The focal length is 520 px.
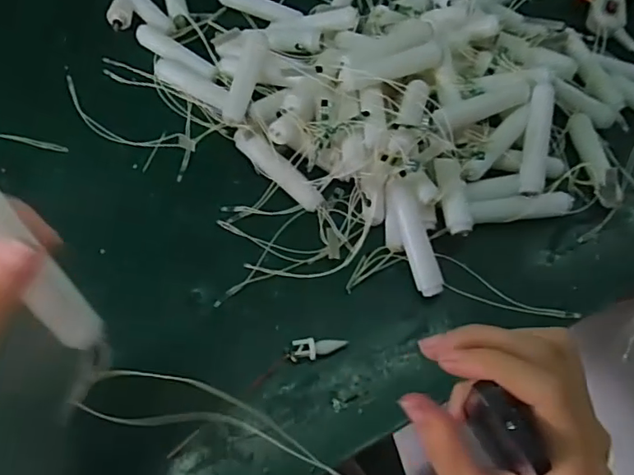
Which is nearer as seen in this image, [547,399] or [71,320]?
[547,399]

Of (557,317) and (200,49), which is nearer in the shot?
(557,317)

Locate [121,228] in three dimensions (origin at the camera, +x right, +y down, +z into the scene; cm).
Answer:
(-15.4, -0.7, 40.8)

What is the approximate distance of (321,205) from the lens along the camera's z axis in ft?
1.334

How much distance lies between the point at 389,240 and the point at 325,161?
0.077m

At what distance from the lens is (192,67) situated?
0.468 m

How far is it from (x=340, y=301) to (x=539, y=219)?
0.173 metres

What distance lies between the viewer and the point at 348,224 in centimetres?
40.2

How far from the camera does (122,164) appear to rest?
43.4 centimetres

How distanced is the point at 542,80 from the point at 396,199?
156 mm

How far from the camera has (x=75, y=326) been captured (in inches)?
8.22

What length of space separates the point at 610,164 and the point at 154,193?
36.4cm

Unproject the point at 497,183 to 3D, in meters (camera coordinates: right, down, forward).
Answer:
(0.145, -0.043, 0.421)

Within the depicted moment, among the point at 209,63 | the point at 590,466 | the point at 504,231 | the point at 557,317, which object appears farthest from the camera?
the point at 209,63

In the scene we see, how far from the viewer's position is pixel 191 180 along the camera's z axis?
431 millimetres

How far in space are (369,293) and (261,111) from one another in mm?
181

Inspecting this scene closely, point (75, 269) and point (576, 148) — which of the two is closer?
point (75, 269)

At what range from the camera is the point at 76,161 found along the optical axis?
0.434m

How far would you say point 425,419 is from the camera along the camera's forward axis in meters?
0.204

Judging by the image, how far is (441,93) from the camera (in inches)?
16.73

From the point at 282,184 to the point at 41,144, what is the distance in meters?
0.205

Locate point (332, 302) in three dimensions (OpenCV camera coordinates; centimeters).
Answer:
(1.1, 4.8, 37.9)

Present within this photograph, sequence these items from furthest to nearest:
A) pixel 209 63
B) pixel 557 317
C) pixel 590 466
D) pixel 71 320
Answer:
1. pixel 209 63
2. pixel 557 317
3. pixel 71 320
4. pixel 590 466
